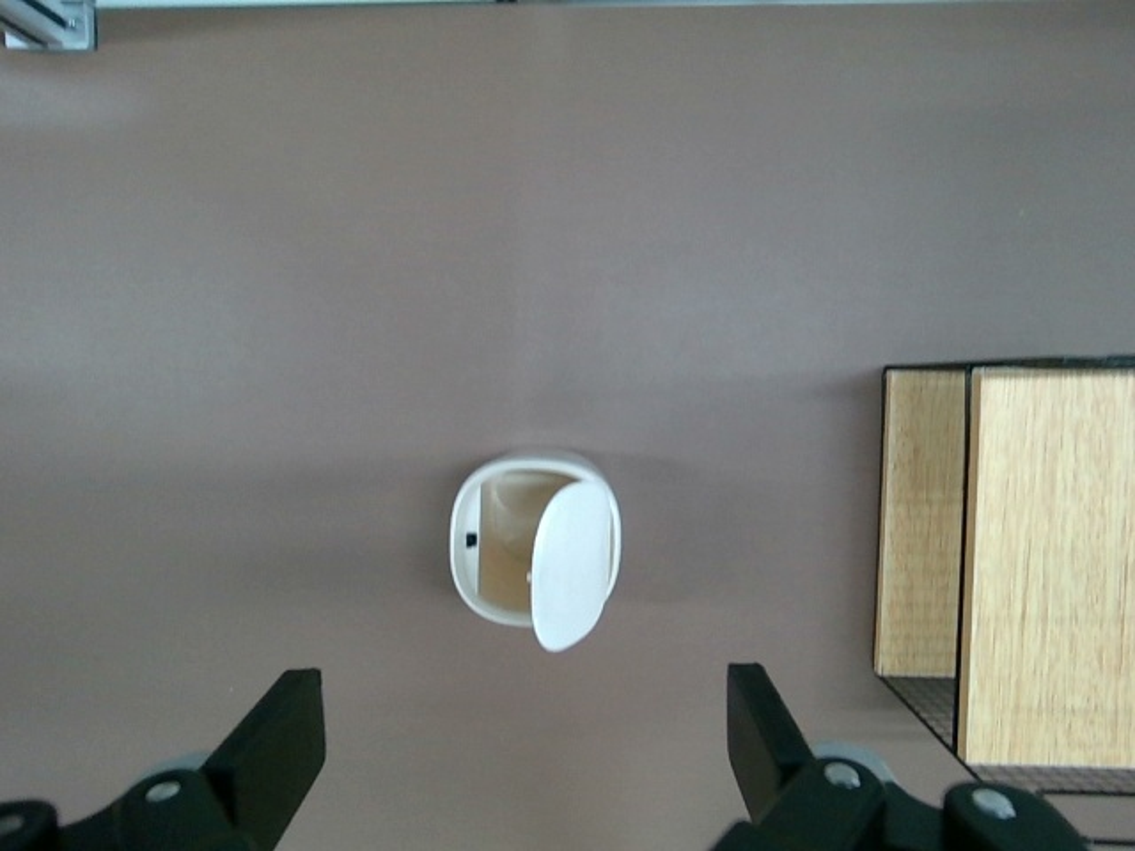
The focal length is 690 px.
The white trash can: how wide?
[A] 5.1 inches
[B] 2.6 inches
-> A
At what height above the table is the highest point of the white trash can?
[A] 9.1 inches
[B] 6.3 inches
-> B
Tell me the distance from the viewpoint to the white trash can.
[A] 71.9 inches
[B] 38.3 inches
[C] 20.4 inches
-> C
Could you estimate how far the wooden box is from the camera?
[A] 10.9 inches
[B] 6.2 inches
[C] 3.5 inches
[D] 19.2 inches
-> D
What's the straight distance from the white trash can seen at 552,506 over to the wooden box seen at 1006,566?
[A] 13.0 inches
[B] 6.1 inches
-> A
